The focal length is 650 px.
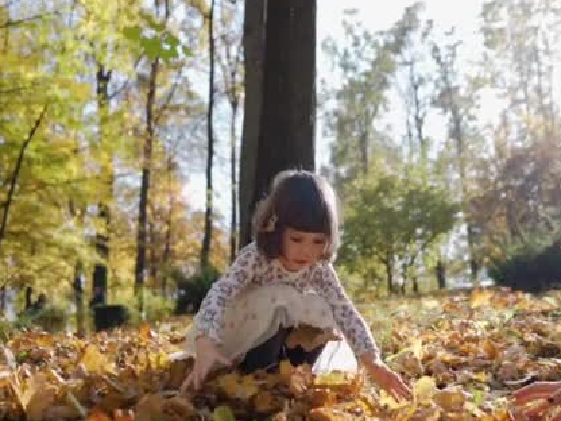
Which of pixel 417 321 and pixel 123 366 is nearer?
pixel 123 366

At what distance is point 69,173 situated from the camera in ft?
34.6

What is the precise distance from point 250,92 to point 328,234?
3757mm

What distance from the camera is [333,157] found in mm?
26599

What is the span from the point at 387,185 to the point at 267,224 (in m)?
15.2

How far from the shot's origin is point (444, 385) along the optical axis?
240 cm

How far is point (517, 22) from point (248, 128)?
1900 cm

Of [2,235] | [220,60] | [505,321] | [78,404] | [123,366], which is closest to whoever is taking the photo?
[78,404]

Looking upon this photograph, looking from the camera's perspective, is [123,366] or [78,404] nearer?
[78,404]

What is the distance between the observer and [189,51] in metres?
3.81

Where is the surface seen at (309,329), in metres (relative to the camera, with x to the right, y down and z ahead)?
(0.10, 0.40, 2.16)

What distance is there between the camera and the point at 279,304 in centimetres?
216

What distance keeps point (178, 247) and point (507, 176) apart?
11.7 m

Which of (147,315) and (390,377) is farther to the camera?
(147,315)

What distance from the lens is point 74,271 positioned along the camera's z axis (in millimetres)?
15280

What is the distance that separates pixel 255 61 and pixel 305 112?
5.76ft

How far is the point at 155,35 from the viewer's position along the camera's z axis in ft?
12.7

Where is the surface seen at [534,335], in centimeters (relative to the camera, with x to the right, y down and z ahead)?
(120, 59, 303)

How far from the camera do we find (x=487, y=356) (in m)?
2.70

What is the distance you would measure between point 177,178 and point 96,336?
676 inches

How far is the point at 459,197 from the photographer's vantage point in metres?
19.9

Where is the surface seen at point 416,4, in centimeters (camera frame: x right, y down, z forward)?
(525, -796, 2496)

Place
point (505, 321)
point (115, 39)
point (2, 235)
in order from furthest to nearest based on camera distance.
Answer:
point (2, 235) > point (115, 39) > point (505, 321)
